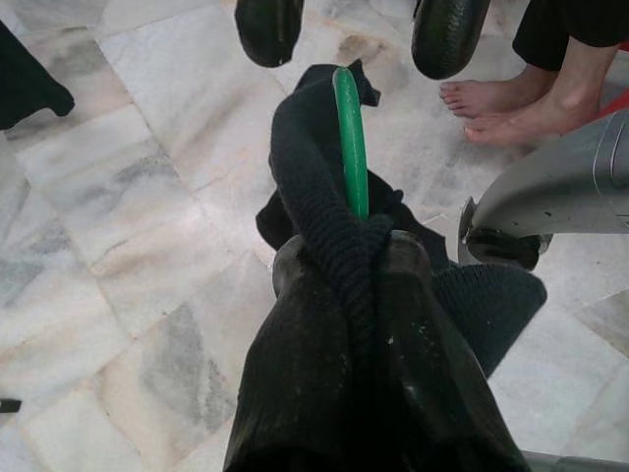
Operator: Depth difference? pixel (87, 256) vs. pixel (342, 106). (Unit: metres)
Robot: 0.725
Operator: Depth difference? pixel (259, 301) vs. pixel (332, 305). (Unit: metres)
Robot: 0.713
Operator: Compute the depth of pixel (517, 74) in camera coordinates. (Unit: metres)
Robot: 0.908
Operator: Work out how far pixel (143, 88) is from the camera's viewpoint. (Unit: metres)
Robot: 0.926
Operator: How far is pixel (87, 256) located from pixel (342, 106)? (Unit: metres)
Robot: 0.876
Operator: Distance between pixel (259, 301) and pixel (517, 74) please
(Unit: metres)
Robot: 0.778
